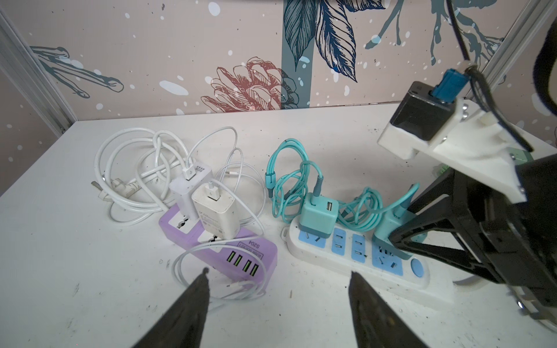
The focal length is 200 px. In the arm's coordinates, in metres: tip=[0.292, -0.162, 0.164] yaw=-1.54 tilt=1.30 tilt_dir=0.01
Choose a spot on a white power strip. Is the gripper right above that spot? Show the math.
White power strip: pixel (430, 289)
Where the gripper would land: (269, 342)
Error right in the image ~ 0.174 m
Error up in the image ~ 0.039 m
Image right, in the arm's axes = (cos(yaw), sin(yaw)) = (cos(-1.54), sin(-1.54)) = (0.031, -1.000)
Image up, in the arm's axes = (-sin(yaw), cos(yaw)) = (1.000, 0.031)
Move = error right * image right + error up * image up = 0.174 * (0.031, -1.000) + 0.039 * (1.000, 0.031) = (0.044, -0.173) m
Target = tip + move = (0.292, -0.162) + (0.044, -0.173) = (0.336, -0.335) m
Length of the move = sqrt(0.044**2 + (-0.173)**2) = 0.179 m
Lined up (within 0.02 m)? 0.179 >= 0.02, so no
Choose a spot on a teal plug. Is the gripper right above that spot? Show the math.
Teal plug: pixel (397, 216)
Where the gripper would land: (269, 342)
Error right in the image ~ 0.130 m
Error up in the image ~ 0.084 m
Image right, in the arm's axes = (cos(yaw), sin(yaw)) = (cos(-1.54), sin(-1.54)) = (0.031, -1.000)
Image up, in the arm's axes = (-sin(yaw), cos(yaw)) = (1.000, 0.031)
Move = error right * image right + error up * image up = 0.130 * (0.031, -1.000) + 0.084 * (1.000, 0.031) = (0.088, -0.127) m
Target = tip + move = (0.292, -0.162) + (0.088, -0.127) = (0.380, -0.289) m
Length of the move = sqrt(0.088**2 + (-0.127)**2) = 0.155 m
Lined up (within 0.02 m)? 0.155 >= 0.02, so no
